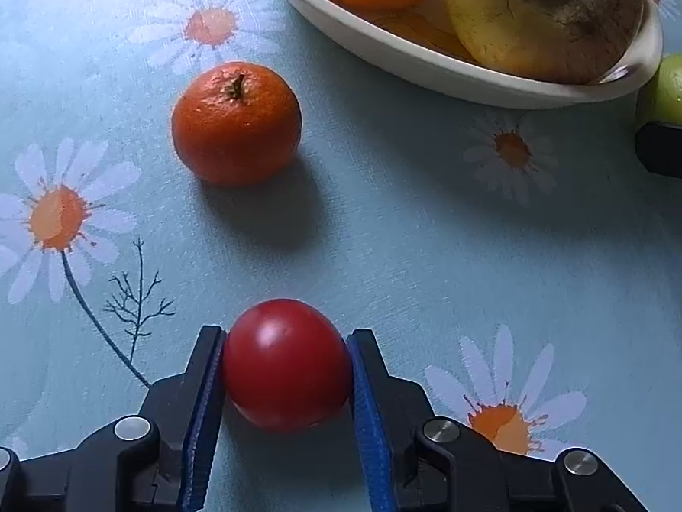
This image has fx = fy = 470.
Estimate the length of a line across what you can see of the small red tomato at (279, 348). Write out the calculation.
Real size ~ 3.2 cm
Opposite edges: (264, 301), (305, 427)
Apparent size = sqrt((305 - 264)**2 + (427 - 301)**2) = 133 px
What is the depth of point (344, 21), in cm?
13.3
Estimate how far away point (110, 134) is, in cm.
15.6
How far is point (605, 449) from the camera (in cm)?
11.5
